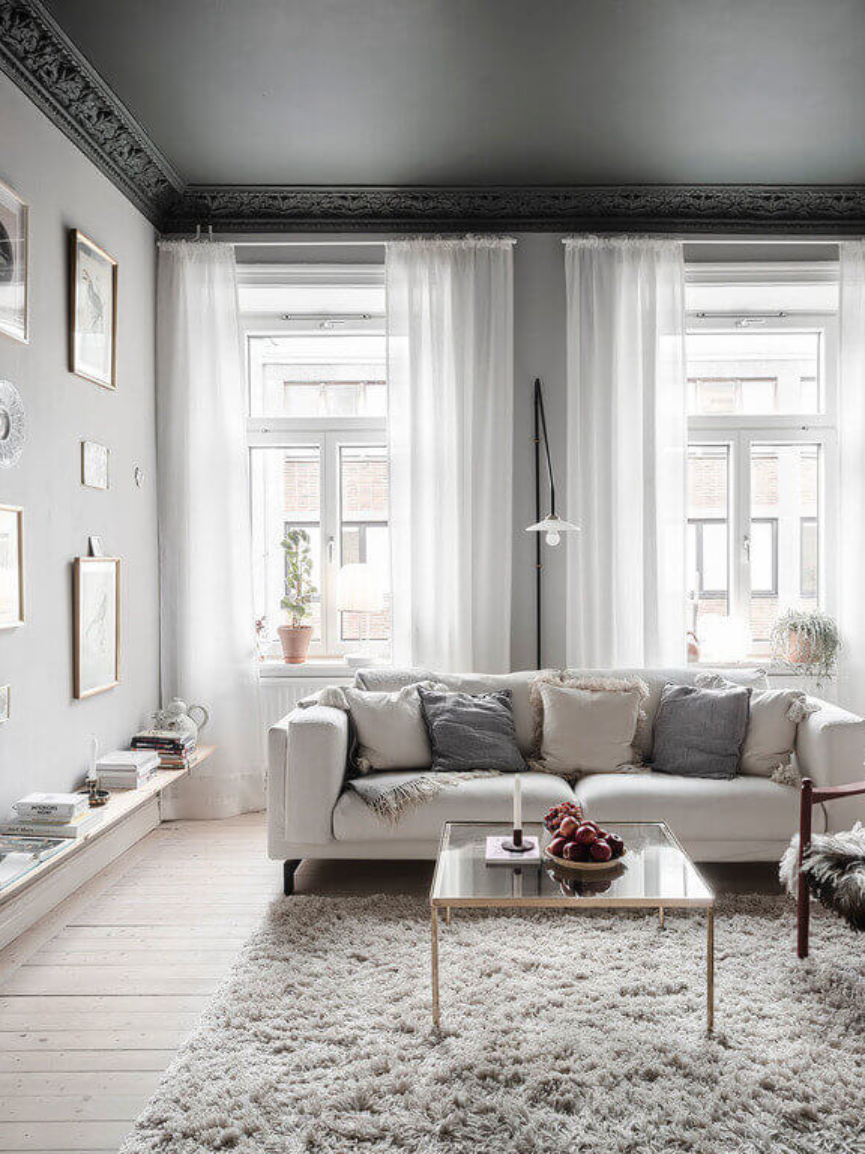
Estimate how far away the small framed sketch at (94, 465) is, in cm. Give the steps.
Edges: (96, 442), (94, 489)
True span ≈ 20.5 cm
Span in the image = √((96 − 94)² + (489 − 442)²) = 47 px
Focal length ≈ 920 px
Depth = focal length × true span ÷ span in the image = 920 × 20.5 ÷ 47 = 401.3 cm
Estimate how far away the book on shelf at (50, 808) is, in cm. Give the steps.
Edges: (12, 809), (89, 808)
True span ≈ 26.9 cm
Span in the image = √((89 − 12)² + (809 − 808)²) = 77 px
Depth = focal length × true span ÷ span in the image = 920 × 26.9 ÷ 77 = 321.4 cm
